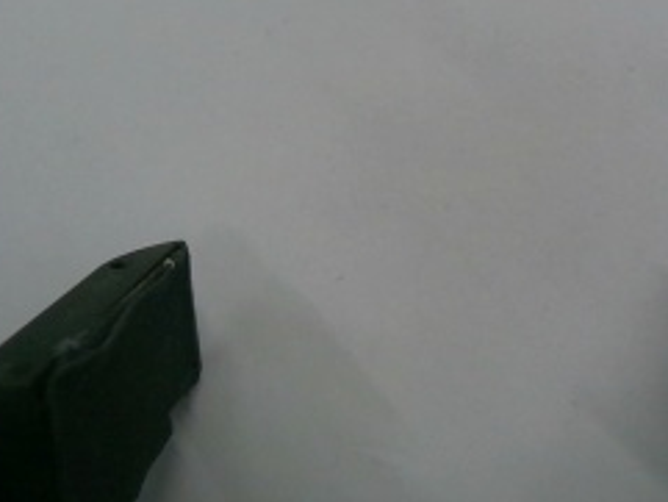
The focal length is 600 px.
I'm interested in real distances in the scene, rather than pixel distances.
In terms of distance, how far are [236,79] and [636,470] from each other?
0.346 feet

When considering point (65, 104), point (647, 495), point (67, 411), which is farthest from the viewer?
point (65, 104)

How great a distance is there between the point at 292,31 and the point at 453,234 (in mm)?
60

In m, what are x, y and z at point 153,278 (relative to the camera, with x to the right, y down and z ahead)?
(-0.023, 0.003, 0.081)

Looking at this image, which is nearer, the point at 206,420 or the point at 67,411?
the point at 67,411

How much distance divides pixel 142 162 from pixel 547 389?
0.087m

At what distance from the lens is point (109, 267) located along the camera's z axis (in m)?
0.084

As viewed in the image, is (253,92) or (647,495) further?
(253,92)

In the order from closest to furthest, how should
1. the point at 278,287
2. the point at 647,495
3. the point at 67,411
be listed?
the point at 67,411, the point at 647,495, the point at 278,287

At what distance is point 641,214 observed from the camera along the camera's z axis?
10.5 cm

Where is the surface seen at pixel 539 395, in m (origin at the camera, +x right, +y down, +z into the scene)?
(0.033, 0.023, 0.095)

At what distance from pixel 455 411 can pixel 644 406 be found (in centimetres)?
3.0

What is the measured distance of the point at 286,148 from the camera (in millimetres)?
121

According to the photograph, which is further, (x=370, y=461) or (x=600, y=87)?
(x=600, y=87)

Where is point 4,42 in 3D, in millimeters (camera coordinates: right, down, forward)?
(-72, -46, 141)

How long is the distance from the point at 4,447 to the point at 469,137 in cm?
9.0

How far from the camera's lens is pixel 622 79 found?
0.389 ft

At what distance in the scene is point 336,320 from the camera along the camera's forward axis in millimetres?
104

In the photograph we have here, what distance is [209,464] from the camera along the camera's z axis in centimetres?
9.8

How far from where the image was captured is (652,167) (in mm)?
109

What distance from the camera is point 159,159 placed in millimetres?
123

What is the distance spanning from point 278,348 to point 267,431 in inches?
0.53

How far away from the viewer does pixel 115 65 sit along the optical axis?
13.5cm
